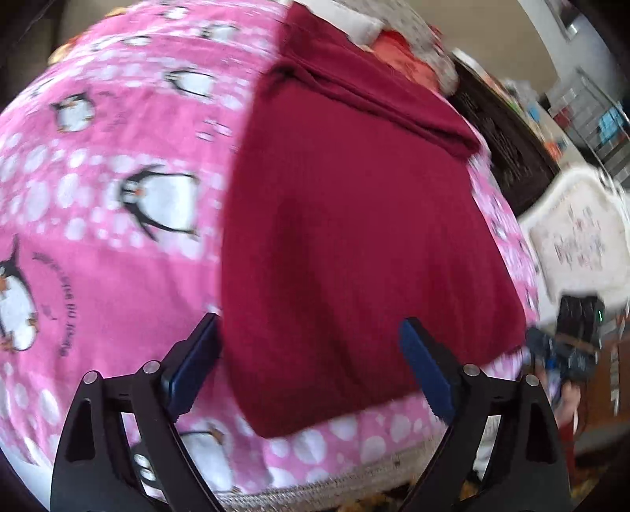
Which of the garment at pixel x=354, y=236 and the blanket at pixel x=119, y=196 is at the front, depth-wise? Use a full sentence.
Of the garment at pixel x=354, y=236 and the blanket at pixel x=119, y=196, nearest the camera position is the blanket.
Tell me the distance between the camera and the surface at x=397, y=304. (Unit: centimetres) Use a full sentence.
The camera's distance to the surface at x=397, y=304 comes out to 15.5 cm.
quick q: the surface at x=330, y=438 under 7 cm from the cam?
No
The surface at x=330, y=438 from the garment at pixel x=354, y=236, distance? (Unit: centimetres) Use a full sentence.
Between the surface at x=330, y=438 and the garment at pixel x=354, y=236, the distance is 12.8 cm.
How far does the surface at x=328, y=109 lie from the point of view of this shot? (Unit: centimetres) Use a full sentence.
By my estimate, the surface at x=328, y=109 is 22.2 cm from the camera.
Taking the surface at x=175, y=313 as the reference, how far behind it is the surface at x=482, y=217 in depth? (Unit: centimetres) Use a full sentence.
Relative to the camera, the surface at x=482, y=217 is deeper than the surface at x=175, y=313 by 19.7 cm.
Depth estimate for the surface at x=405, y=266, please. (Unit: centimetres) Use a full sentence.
The distance between the lens and the surface at x=405, y=266 is 17.3 cm.
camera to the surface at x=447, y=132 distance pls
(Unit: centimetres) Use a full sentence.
Seen from the camera, the surface at x=447, y=132 lies at a depth of 29.2 cm.
